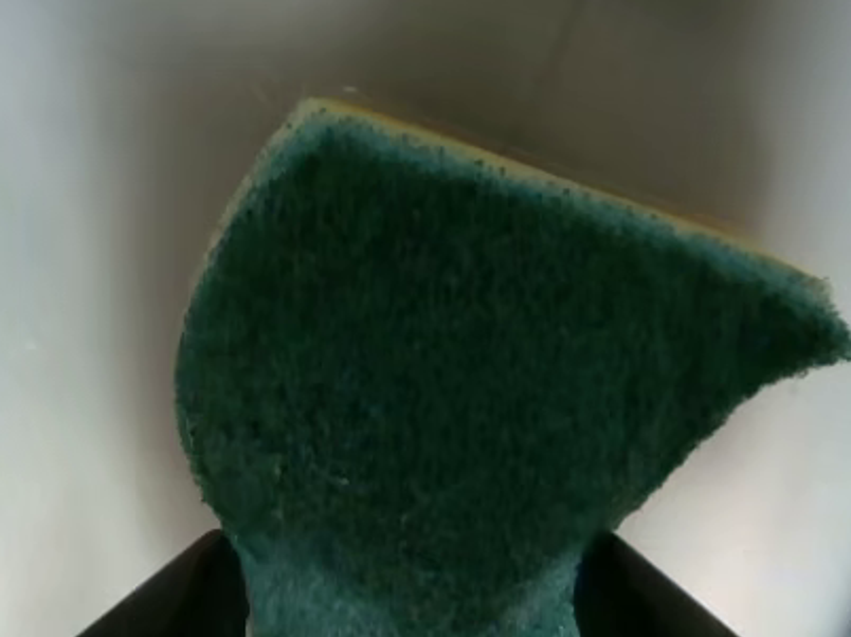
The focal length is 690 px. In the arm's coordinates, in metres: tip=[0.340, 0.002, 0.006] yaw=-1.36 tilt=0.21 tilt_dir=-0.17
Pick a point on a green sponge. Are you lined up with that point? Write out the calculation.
Green sponge: at (479, 341)
Spot straight below the gripper: (404, 568)
Gap right in the image ≈ 0.008 m
Gap up in the image ≈ 0.036 m
Image right, in the arm's axes = (cos(yaw), sin(yaw)) = (cos(-1.36), sin(-1.36)) = (0.209, -0.978)
Image up, in the arm's axes = (-sin(yaw), cos(yaw)) = (0.978, 0.209)
Move = gap right × image right + gap up × image up = 0.008 × (0.209, -0.978) + 0.036 × (0.978, 0.209) = (0.037, 0.000) m
Goal = tip + move = (0.340, 0.002) + (0.037, 0.000) = (0.377, 0.002) m
Length of the move = √(0.037² + 0.000²) = 0.037 m
Lined up (within 0.02 m)? 0.037 ≥ 0.02, so no
